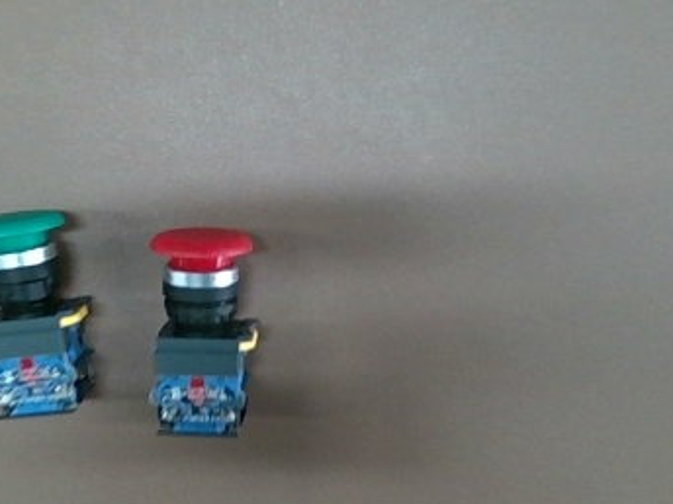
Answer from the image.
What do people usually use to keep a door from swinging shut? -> a doorstop
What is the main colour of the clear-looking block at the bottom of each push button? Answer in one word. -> blue
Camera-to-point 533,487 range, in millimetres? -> roughly 325 mm
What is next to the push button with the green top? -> a push button with a red top
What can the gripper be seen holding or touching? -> nothing in view
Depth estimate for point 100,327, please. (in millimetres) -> roughly 309 mm
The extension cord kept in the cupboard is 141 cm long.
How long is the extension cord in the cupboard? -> 141 cm
